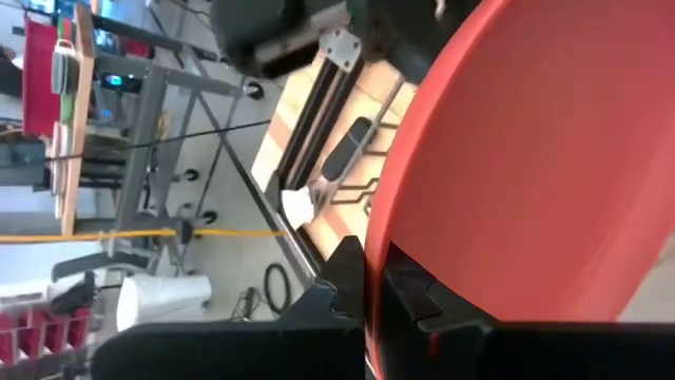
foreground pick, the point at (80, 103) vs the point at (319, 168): The point at (319, 168).
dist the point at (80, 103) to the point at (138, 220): 1.03 m.
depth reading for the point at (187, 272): 3.17 m.
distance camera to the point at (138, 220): 2.50 m.
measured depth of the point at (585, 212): 0.17 m.
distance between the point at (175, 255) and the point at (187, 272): 0.20 m.
